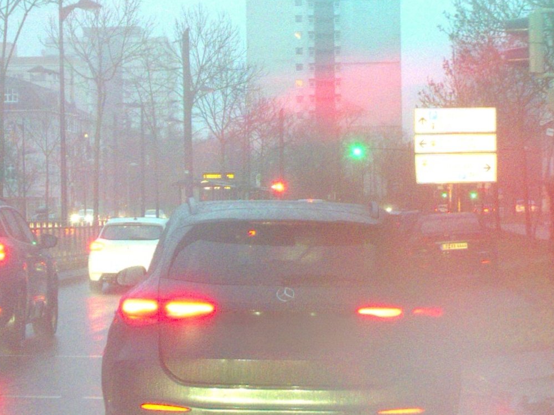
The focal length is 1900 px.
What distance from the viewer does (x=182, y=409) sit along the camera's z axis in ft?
29.3

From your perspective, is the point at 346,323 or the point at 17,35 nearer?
the point at 346,323

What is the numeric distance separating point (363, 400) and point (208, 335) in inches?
31.5

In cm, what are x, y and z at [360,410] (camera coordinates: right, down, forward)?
(39, 96, 896)

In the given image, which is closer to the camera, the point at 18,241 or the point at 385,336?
the point at 385,336

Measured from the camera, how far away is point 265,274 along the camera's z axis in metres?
9.02

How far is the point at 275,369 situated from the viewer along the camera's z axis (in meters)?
8.98

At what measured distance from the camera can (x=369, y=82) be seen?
63.9 meters

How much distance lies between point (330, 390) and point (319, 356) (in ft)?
0.56

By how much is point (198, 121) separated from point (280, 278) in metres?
0.84

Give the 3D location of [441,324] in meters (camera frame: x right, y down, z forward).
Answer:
(0.79, 0.56, 9.06)

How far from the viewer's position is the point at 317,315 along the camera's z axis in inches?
355

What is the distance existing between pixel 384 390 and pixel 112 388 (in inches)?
50.8

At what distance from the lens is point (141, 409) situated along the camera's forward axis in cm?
893

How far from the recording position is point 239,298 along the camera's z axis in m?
8.95

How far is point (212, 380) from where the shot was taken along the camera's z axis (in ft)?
29.4

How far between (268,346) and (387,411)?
643 millimetres

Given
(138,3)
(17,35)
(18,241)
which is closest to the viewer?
(18,241)

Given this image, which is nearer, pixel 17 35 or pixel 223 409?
pixel 223 409

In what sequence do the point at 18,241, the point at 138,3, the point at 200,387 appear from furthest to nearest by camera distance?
the point at 138,3 → the point at 18,241 → the point at 200,387

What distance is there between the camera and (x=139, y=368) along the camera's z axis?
29.4 ft

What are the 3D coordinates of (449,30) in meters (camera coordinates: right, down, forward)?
(5.76, -5.90, 63.52)

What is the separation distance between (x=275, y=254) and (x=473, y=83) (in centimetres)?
5524
